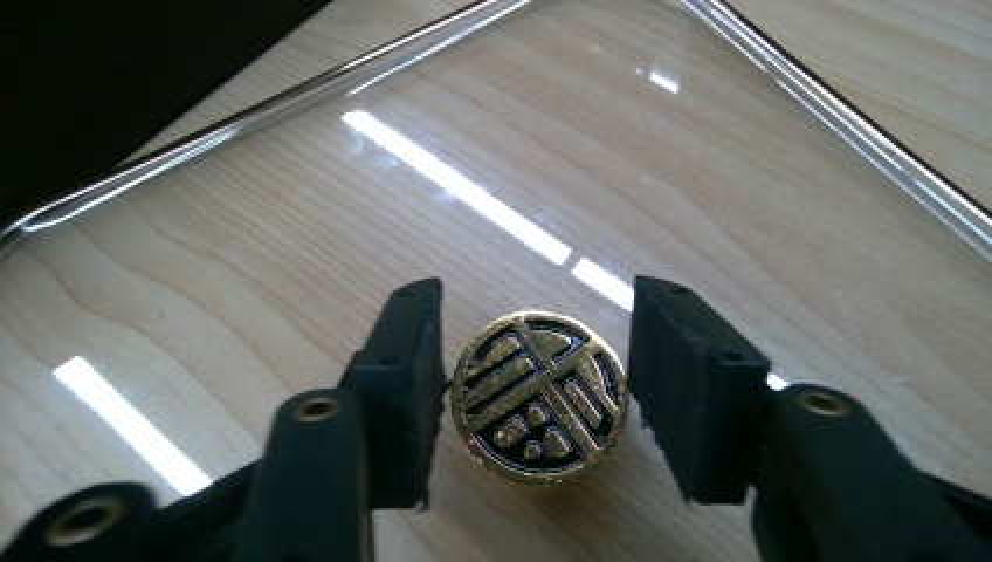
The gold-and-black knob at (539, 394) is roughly 3.0 cm across.
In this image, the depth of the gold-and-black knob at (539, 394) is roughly 8.7 cm.
